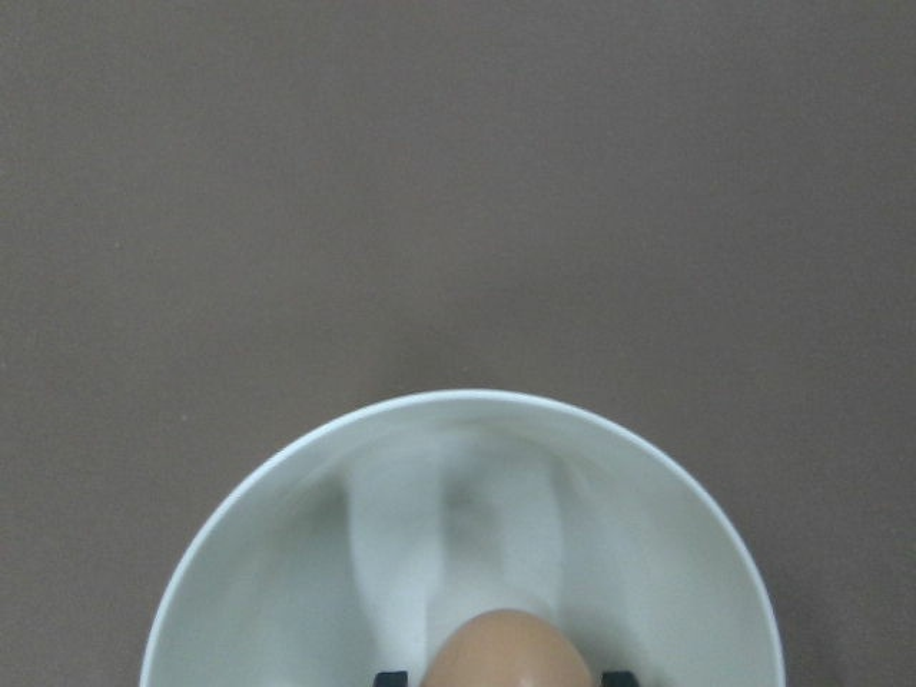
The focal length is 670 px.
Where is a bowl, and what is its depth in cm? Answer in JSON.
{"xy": [434, 508], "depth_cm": 16.5}
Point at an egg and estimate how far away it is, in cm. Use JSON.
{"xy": [504, 647], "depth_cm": 14.7}
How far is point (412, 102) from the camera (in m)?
0.170
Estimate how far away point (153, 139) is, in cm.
16.5
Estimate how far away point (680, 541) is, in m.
0.143
